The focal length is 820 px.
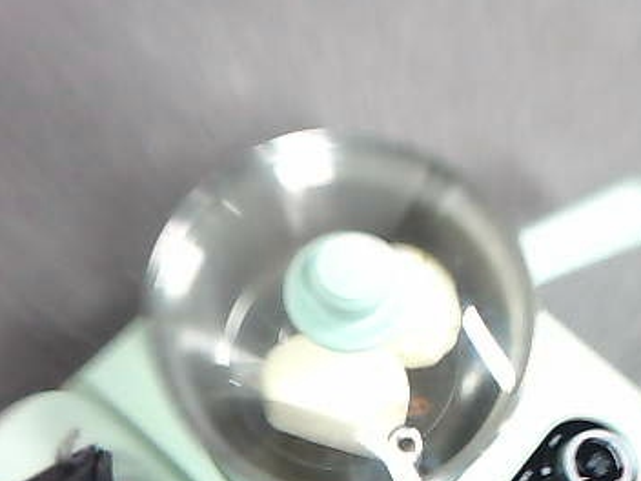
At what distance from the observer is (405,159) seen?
35.3cm

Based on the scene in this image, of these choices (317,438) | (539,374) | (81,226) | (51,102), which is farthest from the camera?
(51,102)

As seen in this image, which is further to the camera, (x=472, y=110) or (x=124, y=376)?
(x=472, y=110)

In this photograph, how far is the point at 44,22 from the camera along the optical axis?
0.565 m

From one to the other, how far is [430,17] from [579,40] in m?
0.104

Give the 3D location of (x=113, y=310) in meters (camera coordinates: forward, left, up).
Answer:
(0.487, 0.116, -0.040)

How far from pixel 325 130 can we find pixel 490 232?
0.714ft

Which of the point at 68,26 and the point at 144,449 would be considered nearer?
the point at 144,449

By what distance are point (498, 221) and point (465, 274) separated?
26 millimetres

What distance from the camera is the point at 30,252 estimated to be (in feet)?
1.647

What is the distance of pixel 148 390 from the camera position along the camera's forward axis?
0.406 meters

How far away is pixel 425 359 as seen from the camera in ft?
1.102

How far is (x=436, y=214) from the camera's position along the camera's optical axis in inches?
13.54

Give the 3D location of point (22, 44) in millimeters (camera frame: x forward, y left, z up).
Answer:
(559, 187, 124)

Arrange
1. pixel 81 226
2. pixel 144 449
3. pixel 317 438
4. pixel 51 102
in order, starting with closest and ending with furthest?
1. pixel 317 438
2. pixel 144 449
3. pixel 81 226
4. pixel 51 102

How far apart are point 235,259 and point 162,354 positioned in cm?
5.2

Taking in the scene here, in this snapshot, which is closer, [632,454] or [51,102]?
[632,454]

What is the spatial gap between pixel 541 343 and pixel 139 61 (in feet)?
1.035

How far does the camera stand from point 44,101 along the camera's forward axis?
542 mm

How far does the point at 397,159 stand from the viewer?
1.160 feet

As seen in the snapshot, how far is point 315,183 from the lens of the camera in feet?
1.176

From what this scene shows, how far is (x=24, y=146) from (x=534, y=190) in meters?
0.314

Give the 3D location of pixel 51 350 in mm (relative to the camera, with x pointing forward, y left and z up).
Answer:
(478, 147, -61)
